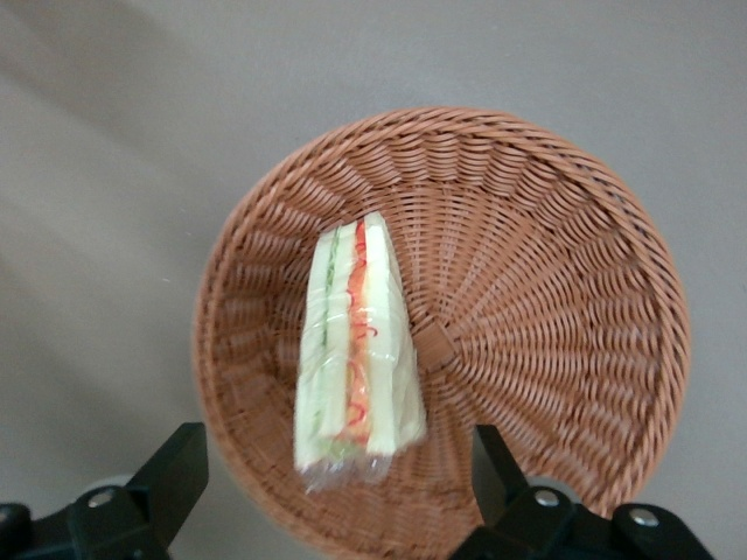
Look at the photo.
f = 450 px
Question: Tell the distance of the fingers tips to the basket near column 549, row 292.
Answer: about 19.1 centimetres

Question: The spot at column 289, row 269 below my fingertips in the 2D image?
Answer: no

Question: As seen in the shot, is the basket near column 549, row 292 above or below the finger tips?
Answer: above

